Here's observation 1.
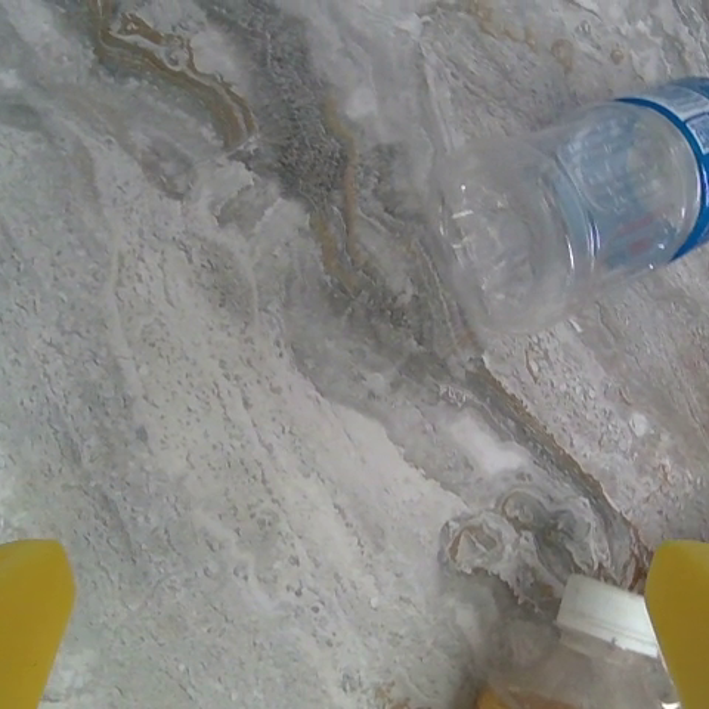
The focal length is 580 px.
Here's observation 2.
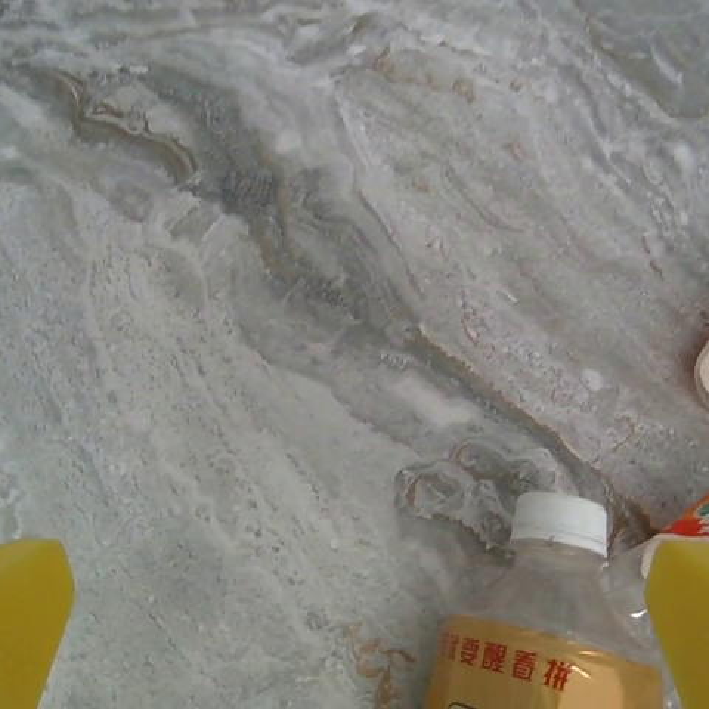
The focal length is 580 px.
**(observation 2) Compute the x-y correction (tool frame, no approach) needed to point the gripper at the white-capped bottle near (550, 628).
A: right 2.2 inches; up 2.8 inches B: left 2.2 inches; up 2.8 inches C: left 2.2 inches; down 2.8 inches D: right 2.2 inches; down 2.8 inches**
D

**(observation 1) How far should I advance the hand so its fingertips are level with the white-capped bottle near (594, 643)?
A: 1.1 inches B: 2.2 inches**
B

